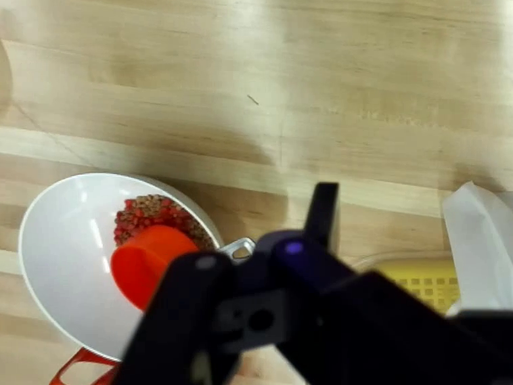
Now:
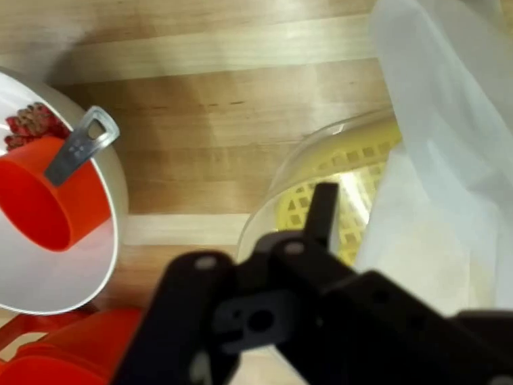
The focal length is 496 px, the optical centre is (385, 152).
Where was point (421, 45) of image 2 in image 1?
[485, 243]
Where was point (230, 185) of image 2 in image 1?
hidden
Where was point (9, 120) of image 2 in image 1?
[128, 201]
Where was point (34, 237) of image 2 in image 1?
[131, 299]
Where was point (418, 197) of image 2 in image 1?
hidden
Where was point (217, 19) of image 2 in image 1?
[323, 165]
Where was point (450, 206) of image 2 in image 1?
hidden
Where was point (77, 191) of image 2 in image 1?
hidden
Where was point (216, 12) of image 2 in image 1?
[324, 160]
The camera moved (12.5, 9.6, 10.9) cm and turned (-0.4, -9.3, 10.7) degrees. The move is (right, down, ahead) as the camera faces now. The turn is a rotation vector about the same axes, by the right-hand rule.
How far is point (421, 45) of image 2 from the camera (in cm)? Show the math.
Same point in image 1: (485, 243)
Lens distortion: small
With the camera's turn undone = (485, 243) rotated by (0.4, 9.3, -10.7) degrees = (588, 215)
Parallax in y = 215 − 45 = 170 px
Pixels from centre = 215 − 152 = 63 px
Depth = (focal length × move down − pixels from centre × move ahead) ÷ parallax = (496 × 9.6 − 63 × 10.9) ÷ 170 = (4761.6 − 686.7) ÷ 170 = 4074.9 ÷ 170 = 24.0 cm
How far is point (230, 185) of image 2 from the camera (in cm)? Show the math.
Same point in image 1: hidden, so can't triangulate
Estimated depth ≈ 36.1 cm
